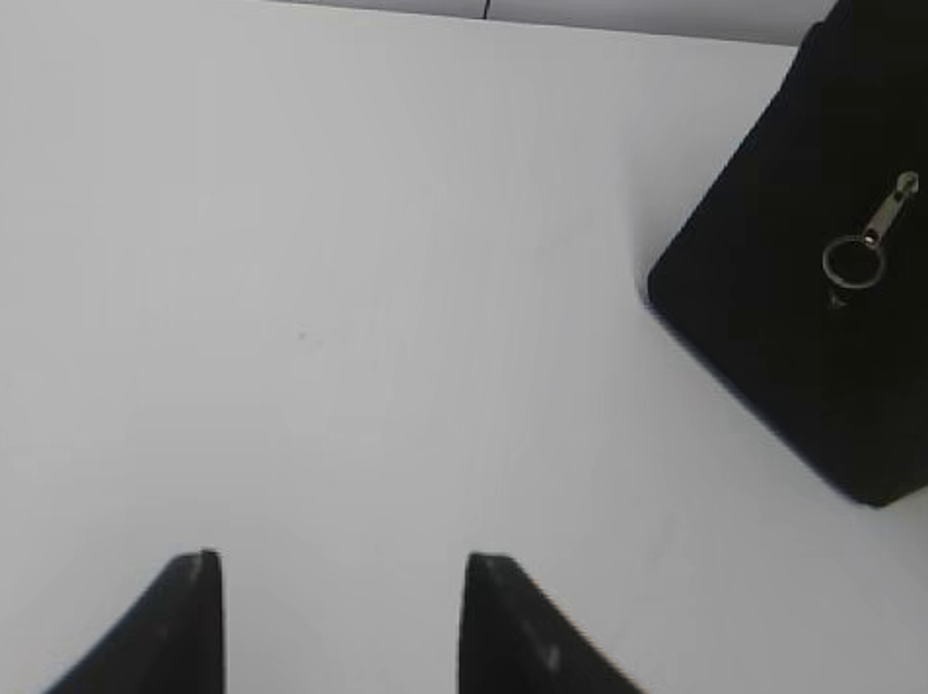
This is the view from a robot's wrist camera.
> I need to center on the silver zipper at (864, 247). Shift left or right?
Right, judging by the image.
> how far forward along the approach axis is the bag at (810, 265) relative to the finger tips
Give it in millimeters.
The bag at (810, 265): 308 mm.
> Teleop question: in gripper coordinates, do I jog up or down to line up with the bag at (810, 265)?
It's down.
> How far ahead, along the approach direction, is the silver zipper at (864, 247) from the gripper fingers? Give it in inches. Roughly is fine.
About 12 in along the axis.
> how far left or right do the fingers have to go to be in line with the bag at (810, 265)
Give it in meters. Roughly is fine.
That's 0.21 m right.
